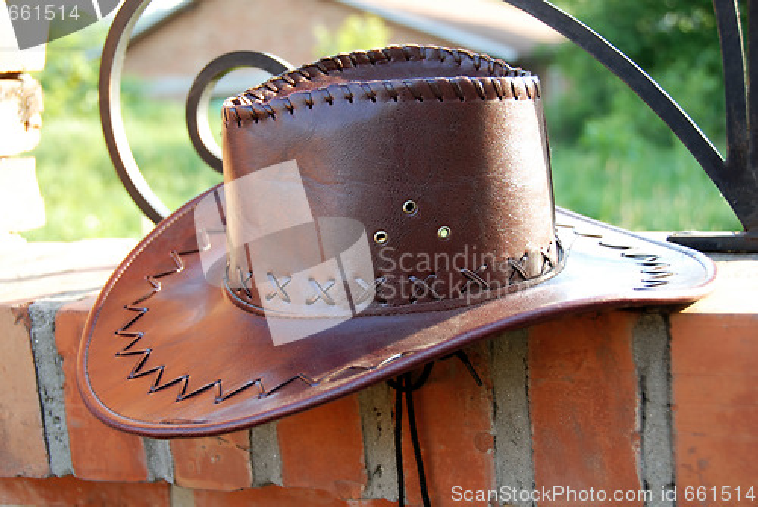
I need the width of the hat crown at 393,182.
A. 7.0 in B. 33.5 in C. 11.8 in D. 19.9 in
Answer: A
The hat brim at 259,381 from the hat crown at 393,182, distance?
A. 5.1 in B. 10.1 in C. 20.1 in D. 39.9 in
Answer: A
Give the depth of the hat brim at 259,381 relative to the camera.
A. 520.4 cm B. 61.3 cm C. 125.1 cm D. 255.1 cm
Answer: B
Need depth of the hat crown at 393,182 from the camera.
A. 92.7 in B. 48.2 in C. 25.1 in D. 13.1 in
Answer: C
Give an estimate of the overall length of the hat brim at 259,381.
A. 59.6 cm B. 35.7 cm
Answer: B
